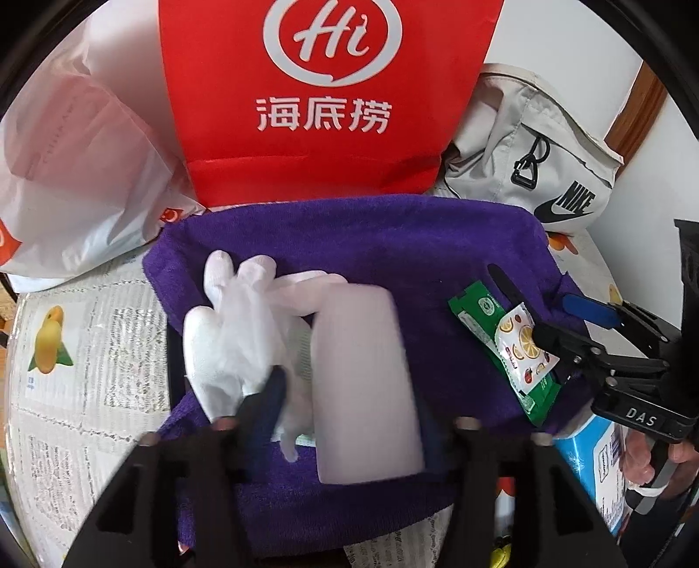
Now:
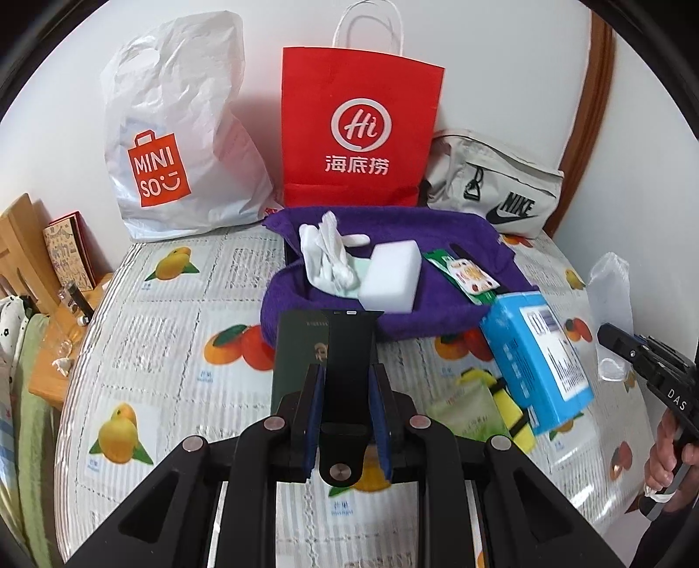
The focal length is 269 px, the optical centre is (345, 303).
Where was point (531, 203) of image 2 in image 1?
[591, 198]
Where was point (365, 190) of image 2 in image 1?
[341, 161]
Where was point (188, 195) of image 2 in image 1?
[19, 247]
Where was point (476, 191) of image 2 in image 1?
[531, 174]
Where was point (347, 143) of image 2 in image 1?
[303, 71]
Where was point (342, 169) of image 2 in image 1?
[292, 124]
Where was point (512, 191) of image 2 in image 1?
[577, 180]
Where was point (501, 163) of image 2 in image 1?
[569, 135]
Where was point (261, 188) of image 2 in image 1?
[144, 182]
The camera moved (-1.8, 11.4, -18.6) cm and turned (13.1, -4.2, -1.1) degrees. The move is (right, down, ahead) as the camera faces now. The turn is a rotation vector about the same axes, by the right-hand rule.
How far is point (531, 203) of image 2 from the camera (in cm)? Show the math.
Match in image 1: (591, 198)
Lens distortion: too large to triangulate
Depth ≈ 41.4 cm
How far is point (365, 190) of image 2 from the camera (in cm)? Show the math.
Match in image 1: (341, 161)
Lens distortion: too large to triangulate
Depth ≈ 40.1 cm
